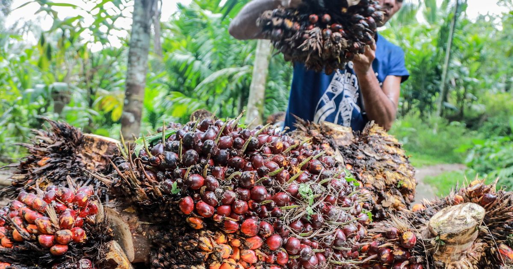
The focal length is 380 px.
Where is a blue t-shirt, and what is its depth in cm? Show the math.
Location: (340, 89)
Opposite edges: (285, 116), (403, 59)
Size in the image = sqrt((403 - 285)^2 + (116 - 59)^2) = 131 px
True size: about 43.5 cm
Distance from the camera = focal length * true size / size in the image = 380 * 43.5 / 131 = 126.2 cm
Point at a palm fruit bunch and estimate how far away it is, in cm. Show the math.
Location: (369, 163)
Opposite edges: (298, 120), (413, 200)
Size in the image = sqrt((413 - 298)^2 + (200 - 120)^2) = 140 px
True size: about 35.4 cm
Distance from the camera = focal length * true size / size in the image = 380 * 35.4 / 140 = 96.1 cm
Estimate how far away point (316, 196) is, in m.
0.683
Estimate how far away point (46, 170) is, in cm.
84.3
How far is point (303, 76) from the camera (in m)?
1.286
